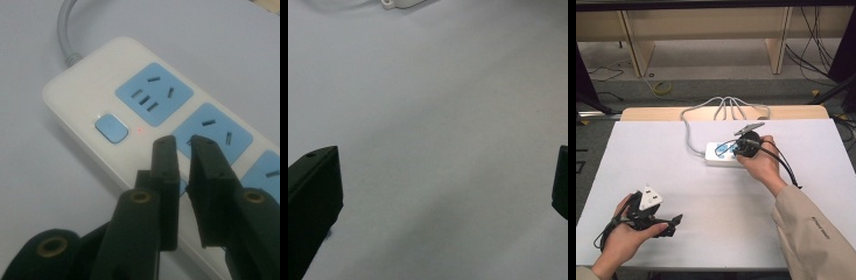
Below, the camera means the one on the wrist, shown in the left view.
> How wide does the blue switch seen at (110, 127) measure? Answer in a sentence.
The real width of the blue switch seen at (110, 127) is roughly 12 mm.
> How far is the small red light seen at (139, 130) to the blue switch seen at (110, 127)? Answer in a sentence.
The small red light seen at (139, 130) and the blue switch seen at (110, 127) are 16 mm apart.
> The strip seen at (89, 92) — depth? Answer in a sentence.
The camera is separated from the strip seen at (89, 92) by 147 mm.
